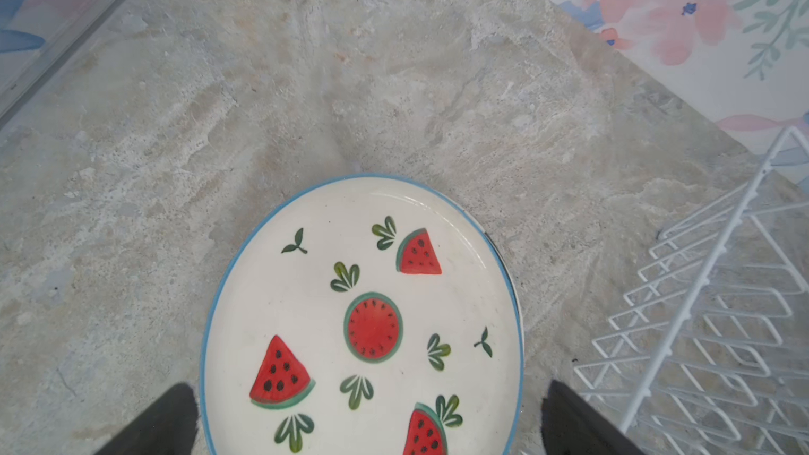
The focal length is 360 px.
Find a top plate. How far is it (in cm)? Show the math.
Pixel: (362, 355)
Edge pixels: (204, 341), (522, 341)
Span in pixels = 522 - 204 = 318 px
Real span ≈ 20.9 cm
Depth = focal length · real span / span in pixels = 360 · 20.9 / 318 = 23.7 cm
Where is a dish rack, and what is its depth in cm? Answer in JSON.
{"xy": [723, 393], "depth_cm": 33.4}
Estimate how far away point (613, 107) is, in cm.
37.4
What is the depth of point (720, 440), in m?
0.321
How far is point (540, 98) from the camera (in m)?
0.351
